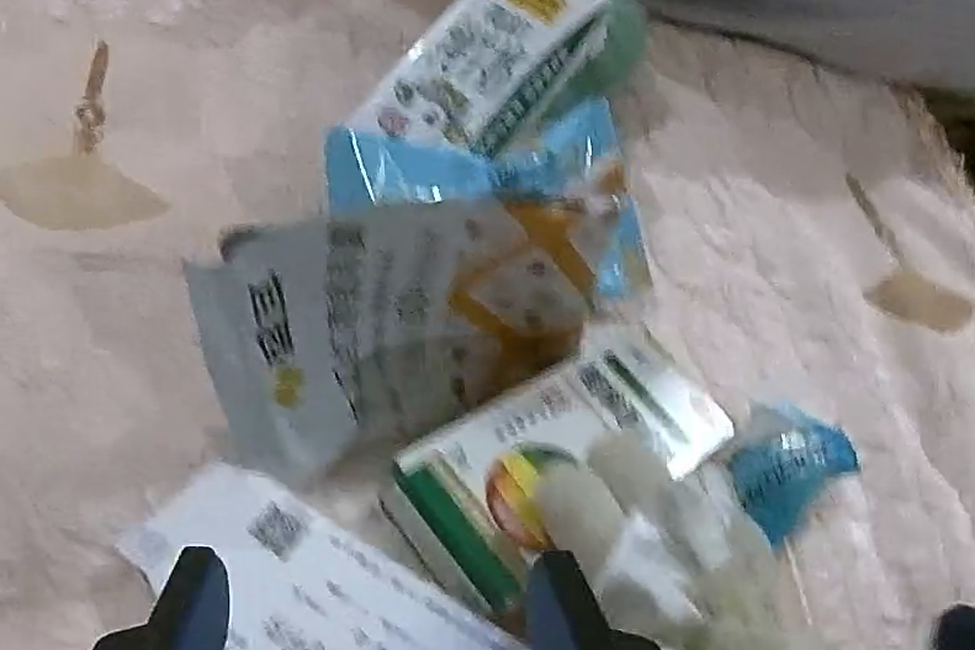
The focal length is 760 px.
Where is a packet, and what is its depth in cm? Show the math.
Pixel: (375, 326)
Edge pixels: (206, 363), (593, 300)
Span in the image = √((593 − 206)² + (363 − 300)²) = 392 px
Physical span ≈ 10.9 cm
Depth = focal length × physical span ÷ span in the image = 760 × 10.9 ÷ 392 = 21.1 cm
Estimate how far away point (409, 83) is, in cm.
25.2
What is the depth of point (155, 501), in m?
0.21
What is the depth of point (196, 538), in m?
0.18
